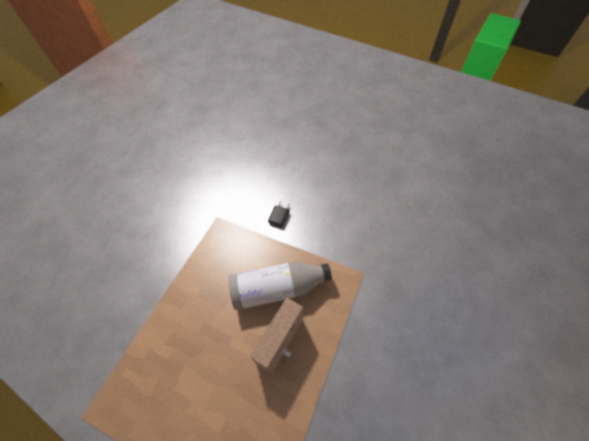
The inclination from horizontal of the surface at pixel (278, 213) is 0°.
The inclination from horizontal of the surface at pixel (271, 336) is 0°.
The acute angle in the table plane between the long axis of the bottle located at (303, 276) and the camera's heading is 80°.
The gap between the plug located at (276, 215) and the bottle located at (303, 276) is 4 inches.
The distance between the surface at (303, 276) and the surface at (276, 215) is 6 inches.
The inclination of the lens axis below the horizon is 58°.
